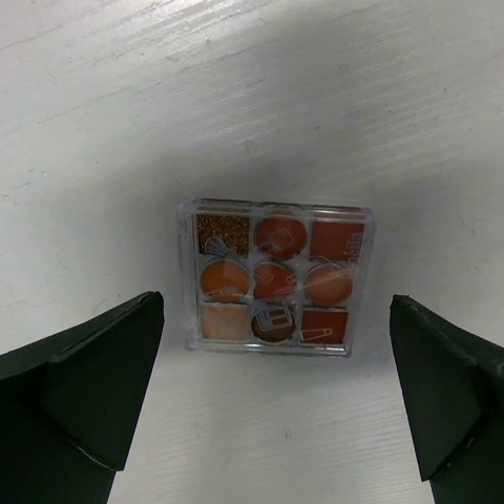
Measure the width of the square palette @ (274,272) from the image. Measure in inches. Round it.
Somewhere near 3 in.
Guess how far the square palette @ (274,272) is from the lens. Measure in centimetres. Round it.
I'd say 16 cm.
